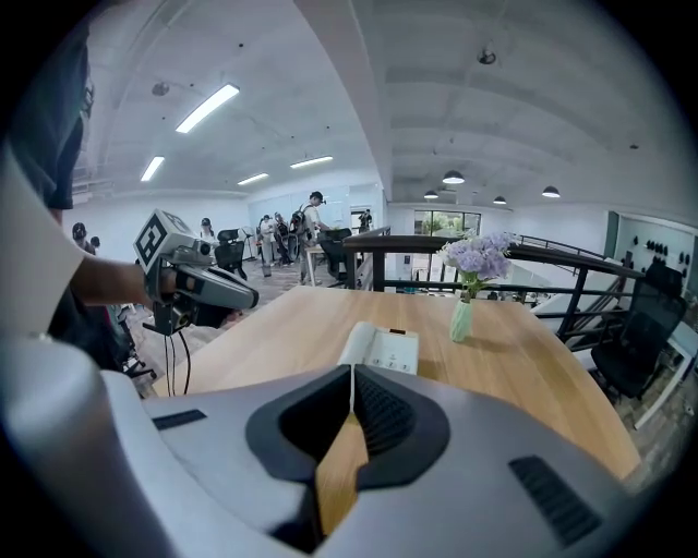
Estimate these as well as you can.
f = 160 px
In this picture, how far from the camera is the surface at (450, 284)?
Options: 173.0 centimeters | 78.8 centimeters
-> 78.8 centimeters
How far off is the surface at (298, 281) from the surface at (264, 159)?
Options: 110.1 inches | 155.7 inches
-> 155.7 inches
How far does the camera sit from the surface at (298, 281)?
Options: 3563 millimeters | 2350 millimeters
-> 3563 millimeters
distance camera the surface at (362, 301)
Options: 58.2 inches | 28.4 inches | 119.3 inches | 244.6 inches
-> 28.4 inches
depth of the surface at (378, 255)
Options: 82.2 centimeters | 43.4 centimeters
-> 82.2 centimeters
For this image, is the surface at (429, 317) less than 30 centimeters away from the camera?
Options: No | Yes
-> No
